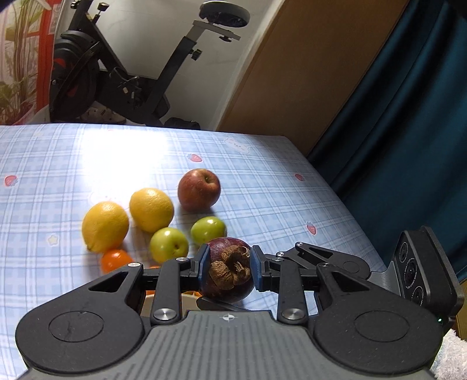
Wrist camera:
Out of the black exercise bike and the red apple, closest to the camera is the red apple.
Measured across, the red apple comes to 6.1 cm.
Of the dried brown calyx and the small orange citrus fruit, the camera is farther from the small orange citrus fruit.
